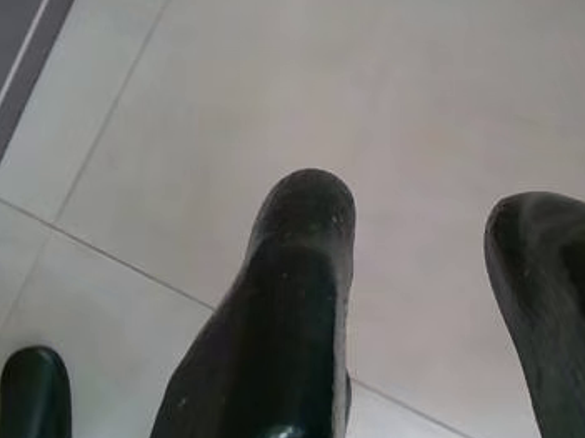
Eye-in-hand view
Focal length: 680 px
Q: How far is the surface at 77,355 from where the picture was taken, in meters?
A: 0.688 m.
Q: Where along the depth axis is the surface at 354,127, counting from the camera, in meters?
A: 0.663 m.
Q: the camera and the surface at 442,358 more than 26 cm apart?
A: Yes.
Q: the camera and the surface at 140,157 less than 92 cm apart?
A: Yes.
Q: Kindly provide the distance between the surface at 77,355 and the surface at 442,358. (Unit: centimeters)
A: 35.7 cm.
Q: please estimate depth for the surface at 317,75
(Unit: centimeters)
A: 67.3 cm.
